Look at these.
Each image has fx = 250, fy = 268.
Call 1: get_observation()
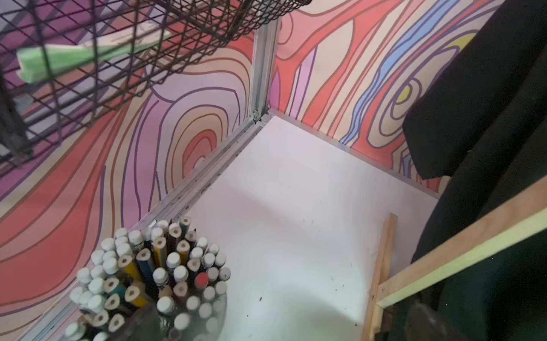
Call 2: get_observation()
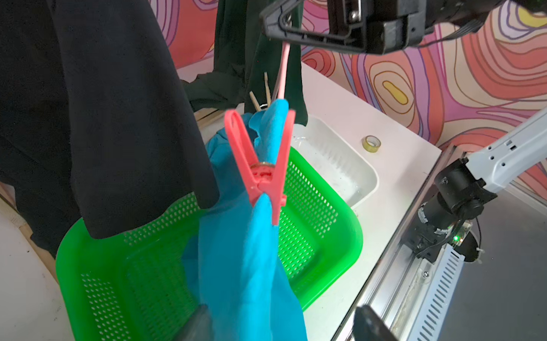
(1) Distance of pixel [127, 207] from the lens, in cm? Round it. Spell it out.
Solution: twenty-four centimetres
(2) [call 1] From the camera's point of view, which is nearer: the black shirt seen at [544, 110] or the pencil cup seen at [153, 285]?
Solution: the pencil cup
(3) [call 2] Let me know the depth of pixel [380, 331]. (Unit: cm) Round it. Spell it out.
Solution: seven centimetres
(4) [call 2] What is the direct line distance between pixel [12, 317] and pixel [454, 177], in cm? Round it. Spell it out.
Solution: seventy centimetres
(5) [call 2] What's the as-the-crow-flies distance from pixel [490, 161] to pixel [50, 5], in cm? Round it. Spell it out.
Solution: fifty-five centimetres
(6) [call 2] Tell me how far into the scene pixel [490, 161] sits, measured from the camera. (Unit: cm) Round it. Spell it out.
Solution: forty-one centimetres
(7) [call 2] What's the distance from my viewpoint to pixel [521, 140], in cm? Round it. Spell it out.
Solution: thirty-eight centimetres
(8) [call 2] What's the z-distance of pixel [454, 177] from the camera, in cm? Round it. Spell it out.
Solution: forty-four centimetres
